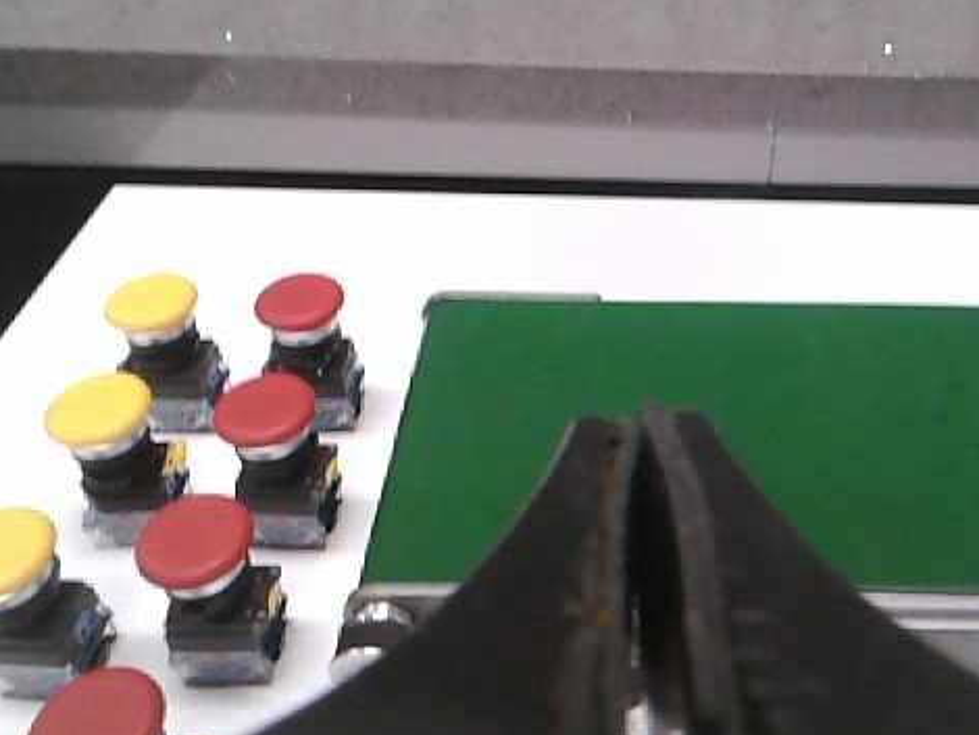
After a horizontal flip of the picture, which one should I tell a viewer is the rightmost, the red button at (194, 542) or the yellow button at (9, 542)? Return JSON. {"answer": "the yellow button"}
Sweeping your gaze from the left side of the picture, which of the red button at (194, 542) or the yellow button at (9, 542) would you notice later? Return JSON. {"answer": "the red button"}
